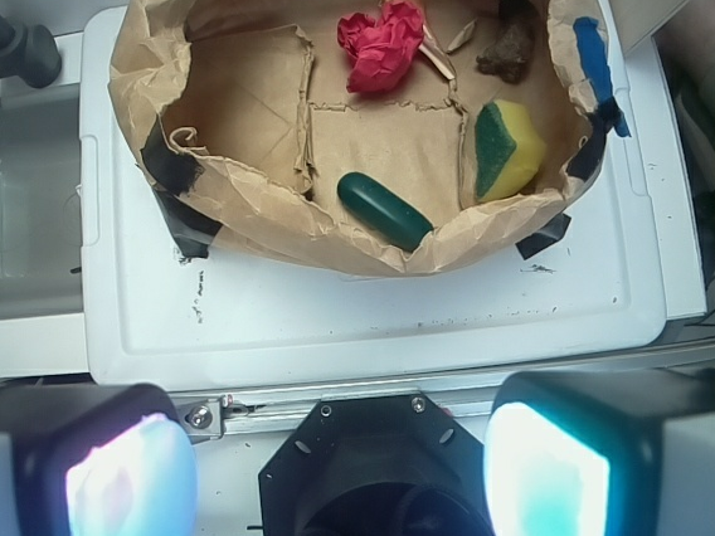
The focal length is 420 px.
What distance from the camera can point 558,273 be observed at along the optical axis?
0.31 m

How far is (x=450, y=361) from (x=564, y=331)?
0.279 feet

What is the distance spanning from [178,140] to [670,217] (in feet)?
1.14

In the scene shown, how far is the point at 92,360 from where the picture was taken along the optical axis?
281mm

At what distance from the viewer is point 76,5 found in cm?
29.7

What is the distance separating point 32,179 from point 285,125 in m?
0.28

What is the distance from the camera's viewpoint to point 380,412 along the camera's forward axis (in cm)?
27.8

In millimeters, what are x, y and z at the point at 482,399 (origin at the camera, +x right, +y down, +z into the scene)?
(87, 91, 294)

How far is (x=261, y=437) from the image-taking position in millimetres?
289

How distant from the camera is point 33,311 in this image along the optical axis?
30.6 cm

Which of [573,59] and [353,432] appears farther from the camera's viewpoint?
[353,432]

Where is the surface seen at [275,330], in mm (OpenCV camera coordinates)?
(-58, 44, 291)

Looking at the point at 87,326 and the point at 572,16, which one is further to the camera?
the point at 87,326

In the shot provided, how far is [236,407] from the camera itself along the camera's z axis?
0.938 ft

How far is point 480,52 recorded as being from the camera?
307mm

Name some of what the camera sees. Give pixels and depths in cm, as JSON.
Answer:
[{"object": "bag", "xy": [241, 227], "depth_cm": 18.3}]

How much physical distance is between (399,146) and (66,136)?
1.021 ft
